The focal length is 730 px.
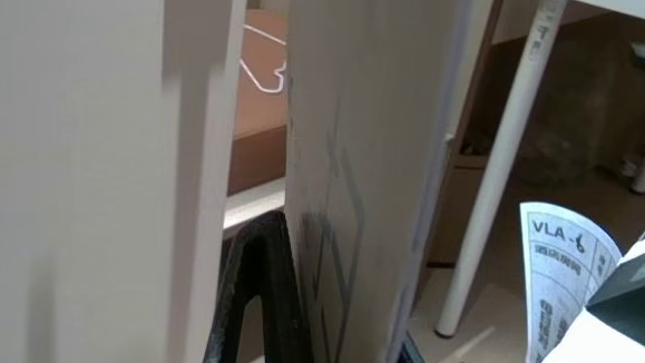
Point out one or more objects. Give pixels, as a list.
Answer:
- sign (372,80)

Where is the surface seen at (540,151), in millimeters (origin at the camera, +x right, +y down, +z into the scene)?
(589, -74, 2112)

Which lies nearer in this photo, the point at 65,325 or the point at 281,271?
the point at 281,271

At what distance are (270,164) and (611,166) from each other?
1.378 meters

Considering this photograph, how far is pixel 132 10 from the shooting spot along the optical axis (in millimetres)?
573

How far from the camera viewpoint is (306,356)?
4.02 inches

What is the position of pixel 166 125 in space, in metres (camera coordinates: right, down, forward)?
(-0.143, -0.051, 0.656)

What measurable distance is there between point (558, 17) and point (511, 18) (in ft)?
0.322

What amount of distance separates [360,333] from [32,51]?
48.7 cm

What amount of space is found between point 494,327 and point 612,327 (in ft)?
4.183

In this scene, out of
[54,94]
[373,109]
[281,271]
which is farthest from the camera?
[54,94]

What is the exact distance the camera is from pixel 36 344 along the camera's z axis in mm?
613

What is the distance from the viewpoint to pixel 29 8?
493 mm

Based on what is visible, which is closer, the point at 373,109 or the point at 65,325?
the point at 373,109

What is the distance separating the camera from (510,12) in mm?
1215

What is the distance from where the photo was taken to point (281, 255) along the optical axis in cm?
12.4

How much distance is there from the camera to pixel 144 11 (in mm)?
581

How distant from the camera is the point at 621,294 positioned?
273mm
